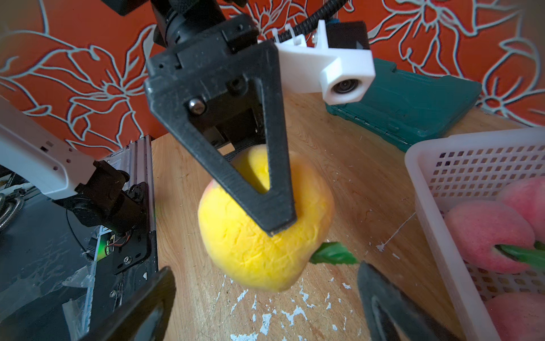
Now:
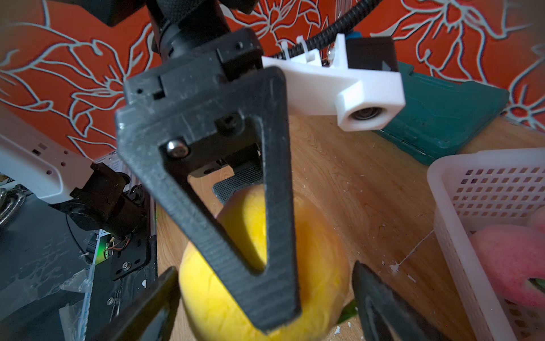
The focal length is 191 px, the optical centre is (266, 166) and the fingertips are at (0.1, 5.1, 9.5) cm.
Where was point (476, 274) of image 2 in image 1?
[447, 244]
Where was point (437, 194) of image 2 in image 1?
[413, 176]
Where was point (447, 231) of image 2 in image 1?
[422, 207]
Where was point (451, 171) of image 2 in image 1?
[426, 154]
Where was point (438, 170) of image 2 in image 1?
[414, 153]
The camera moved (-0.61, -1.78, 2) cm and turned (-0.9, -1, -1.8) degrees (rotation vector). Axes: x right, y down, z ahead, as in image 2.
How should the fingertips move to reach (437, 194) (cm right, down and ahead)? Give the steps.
Match in image 1: (413, 176)
Lens distortion: small
Without the rotation = (413, 176) rotated by (0.9, 1, 1.8) degrees = (418, 178)
Disparity in x = 418 - 437 = -19 px
Pixels from centre = 418 - 266 = 152 px
Depth = (focal length * move right - pixels from centre * move ahead) / disparity = (191 * (-0.61) - 152 * 2) / (-19) = (-116.51 - 304) / (-19) = -420.51 / (-19) = 22.1 cm
Right of the camera ≈ 19.8 cm
Down from the camera ≈ 3.1 cm
From the fingertips = (right, down, depth) - fingertips = (19.8, 3.1, 22.1) - (0.1, 5.1, 9.5) = (19.7, -2.0, 12.6) cm
Would the fingertips close on that exact spot? no
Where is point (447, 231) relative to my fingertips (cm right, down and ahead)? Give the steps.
Match in image 1: (422, 207)
Lens distortion: small, but non-square pixels can throw off triangulation
Depth ≈ 19.2 cm
Right of the camera ≈ 18.3 cm
Down from the camera ≈ 6.1 cm
From the fingertips = (right, down, depth) - fingertips = (18.3, 6.1, 19.2) - (0.1, 5.1, 9.5) = (18.2, 1.0, 9.7) cm
Would the fingertips close on that exact spot? no
